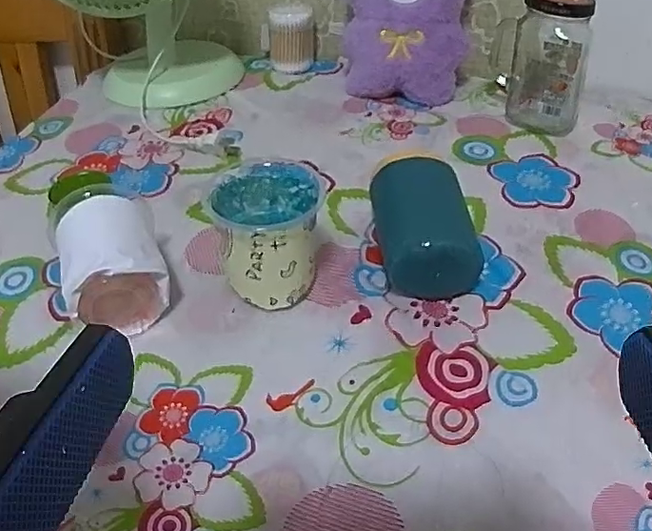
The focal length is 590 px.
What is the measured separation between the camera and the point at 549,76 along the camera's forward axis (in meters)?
0.53

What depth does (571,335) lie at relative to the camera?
1.182 feet

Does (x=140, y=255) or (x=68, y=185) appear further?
(x=68, y=185)

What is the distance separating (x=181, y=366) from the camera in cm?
35.0

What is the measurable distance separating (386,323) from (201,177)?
0.23 m

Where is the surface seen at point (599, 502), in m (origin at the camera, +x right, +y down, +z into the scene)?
(0.138, 0.130, 0.267)

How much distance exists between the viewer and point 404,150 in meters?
0.55

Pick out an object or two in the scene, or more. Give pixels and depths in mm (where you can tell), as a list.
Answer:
- bead cup (267, 243): 352 mm
- green cup (77, 188)
- teal cup (424, 238): 363 mm

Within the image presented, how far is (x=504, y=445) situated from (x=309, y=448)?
0.10 m

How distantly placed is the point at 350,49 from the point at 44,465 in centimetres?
60.0

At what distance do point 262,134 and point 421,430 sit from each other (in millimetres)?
358

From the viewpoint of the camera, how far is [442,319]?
14.87 inches

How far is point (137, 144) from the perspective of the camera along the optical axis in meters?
0.56

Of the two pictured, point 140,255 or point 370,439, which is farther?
point 140,255

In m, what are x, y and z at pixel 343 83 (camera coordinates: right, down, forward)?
(0.019, -0.214, 0.669)

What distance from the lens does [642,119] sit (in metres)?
0.60

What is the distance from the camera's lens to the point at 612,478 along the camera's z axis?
0.909 feet

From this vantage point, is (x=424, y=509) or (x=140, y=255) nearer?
(x=424, y=509)
